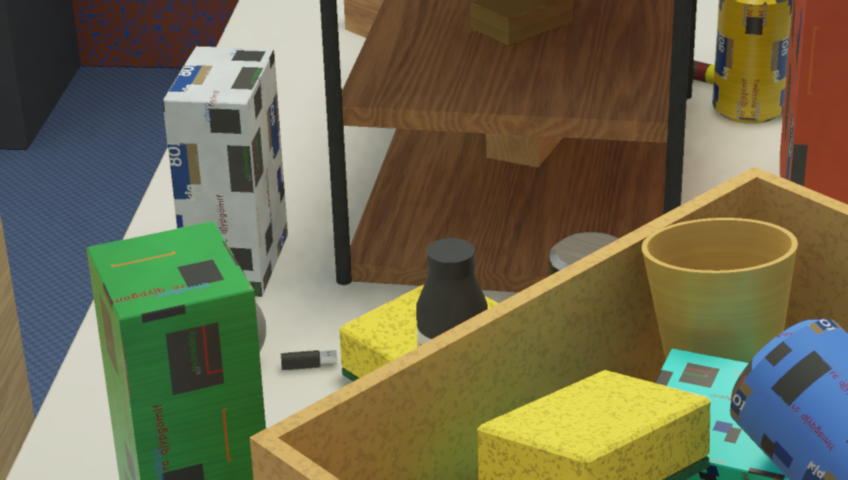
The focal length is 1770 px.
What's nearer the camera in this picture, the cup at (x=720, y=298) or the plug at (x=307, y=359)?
the cup
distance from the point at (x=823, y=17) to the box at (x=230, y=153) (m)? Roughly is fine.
0.4 metres
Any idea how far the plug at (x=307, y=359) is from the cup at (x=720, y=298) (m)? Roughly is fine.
0.4 metres
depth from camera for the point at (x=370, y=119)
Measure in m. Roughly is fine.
1.3 metres
